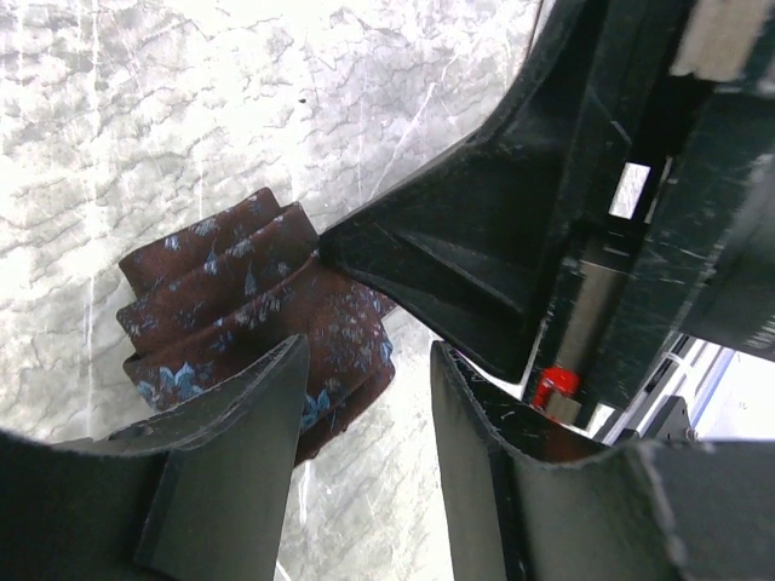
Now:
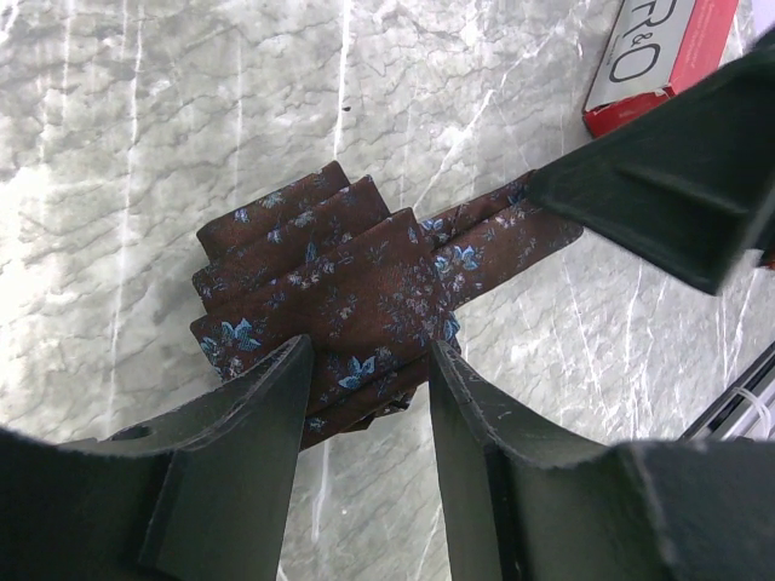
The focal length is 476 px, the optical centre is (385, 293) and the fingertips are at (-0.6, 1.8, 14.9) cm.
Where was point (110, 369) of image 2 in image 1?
[87, 364]
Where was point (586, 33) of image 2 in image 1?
[513, 32]
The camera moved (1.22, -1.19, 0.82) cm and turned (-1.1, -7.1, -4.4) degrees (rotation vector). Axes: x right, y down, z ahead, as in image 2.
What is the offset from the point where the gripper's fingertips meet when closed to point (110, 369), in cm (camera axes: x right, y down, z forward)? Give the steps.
In image 1: (87, 364)
Lens distortion: small
Corrected for the turn = (87, 364) rotated by (1.1, 7.1, 4.4) degrees = (160, 331)
Parallax in x = 160 − 110 = 50 px
Pixels from centre = 160 − 385 = -225 px
Depth = (focal length × move right − pixels from centre × move ahead) / parallax = (476 × 1.22 − (-225) × 0.82) / 50 = (580.72 − (-184.5)) / 50 = 765.22 / 50 = 15.3 cm
Right of the camera ≈ -9.0 cm
Down from the camera ≈ 2.5 cm
Offset = (right, down, depth) − fingertips = (-9.0, 2.5, 15.3) − (-0.6, 1.8, 14.9) = (-8.4, 0.7, 0.4) cm
If I closed now, would that point be between the fingertips? no
